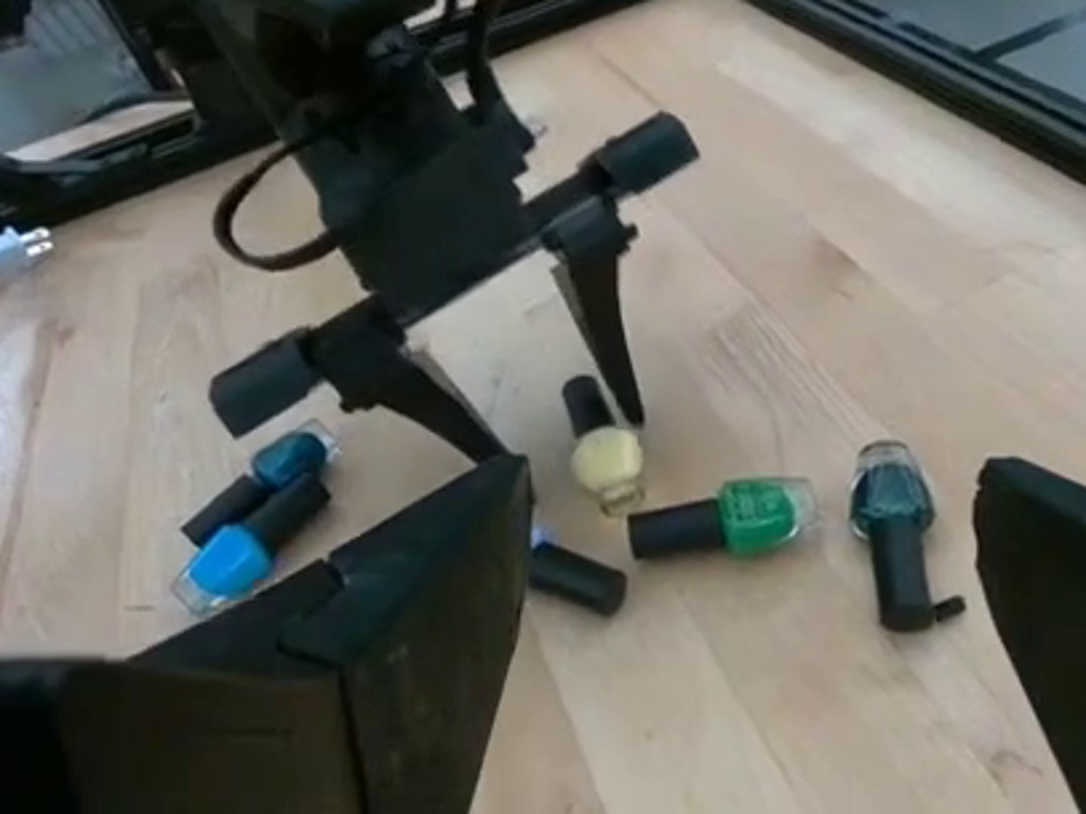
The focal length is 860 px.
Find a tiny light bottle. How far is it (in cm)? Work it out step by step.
Location: (609, 463)
Endpoints: (575, 448), (638, 441)
Span in pixels = √((638 − 575)² + (448 − 441)²) = 63 px
True span ≈ 2.3 cm
Depth = focal length × true span ÷ span in pixels = 860 × 2.3 ÷ 63 = 31.4 cm
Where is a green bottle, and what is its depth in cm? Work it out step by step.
Location: (756, 516)
Endpoints: (631, 517), (812, 517)
Span in pixels = 812 − 631 = 181 px
True span ≈ 6.0 cm
Depth = focal length × true span ÷ span in pixels = 860 × 6.0 ÷ 181 = 28.5 cm
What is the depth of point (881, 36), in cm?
51.2
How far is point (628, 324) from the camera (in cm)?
38.5
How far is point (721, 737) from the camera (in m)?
0.242
